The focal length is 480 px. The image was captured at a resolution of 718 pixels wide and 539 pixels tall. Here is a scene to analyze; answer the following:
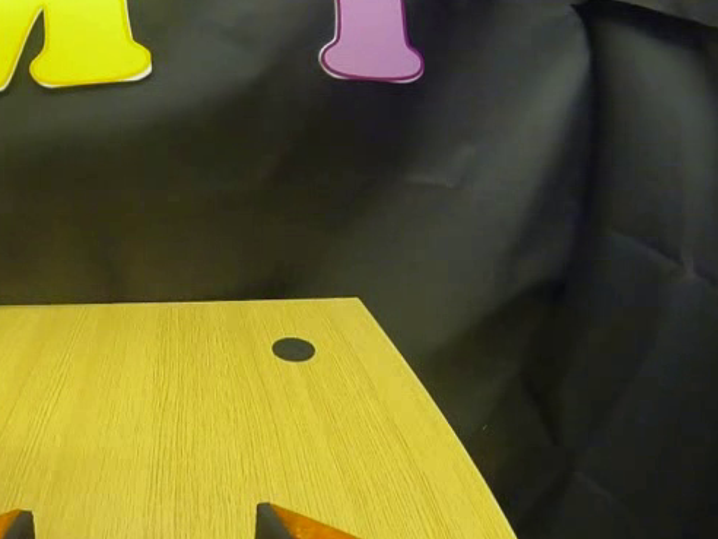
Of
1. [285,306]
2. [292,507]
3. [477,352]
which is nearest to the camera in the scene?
[292,507]

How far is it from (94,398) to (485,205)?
0.664m

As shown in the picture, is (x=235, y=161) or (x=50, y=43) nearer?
(x=50, y=43)

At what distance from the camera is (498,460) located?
39.06 inches

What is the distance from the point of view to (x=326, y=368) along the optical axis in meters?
0.572

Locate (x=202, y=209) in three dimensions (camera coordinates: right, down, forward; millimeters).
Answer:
(-203, -92, 589)

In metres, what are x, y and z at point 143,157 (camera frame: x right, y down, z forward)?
(-0.253, -0.164, 0.520)

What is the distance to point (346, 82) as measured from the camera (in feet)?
1.925

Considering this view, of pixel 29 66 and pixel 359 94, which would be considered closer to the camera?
pixel 29 66

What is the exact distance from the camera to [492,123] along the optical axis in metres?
0.714

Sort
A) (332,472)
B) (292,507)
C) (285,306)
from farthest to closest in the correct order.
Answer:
1. (285,306)
2. (332,472)
3. (292,507)

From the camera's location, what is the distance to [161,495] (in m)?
0.323

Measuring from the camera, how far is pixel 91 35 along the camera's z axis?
1.397ft

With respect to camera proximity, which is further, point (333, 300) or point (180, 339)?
point (333, 300)

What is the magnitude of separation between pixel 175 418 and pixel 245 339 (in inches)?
7.59

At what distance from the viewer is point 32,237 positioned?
0.504 meters

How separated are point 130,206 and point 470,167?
1.701 feet

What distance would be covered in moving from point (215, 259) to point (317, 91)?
0.984 ft

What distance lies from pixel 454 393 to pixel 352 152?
1.949 ft

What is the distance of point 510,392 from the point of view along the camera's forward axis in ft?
3.291

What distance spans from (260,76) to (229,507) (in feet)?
1.754

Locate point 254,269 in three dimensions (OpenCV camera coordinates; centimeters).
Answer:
(-15.1, 0.0, 66.7)

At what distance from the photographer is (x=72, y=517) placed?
269 millimetres
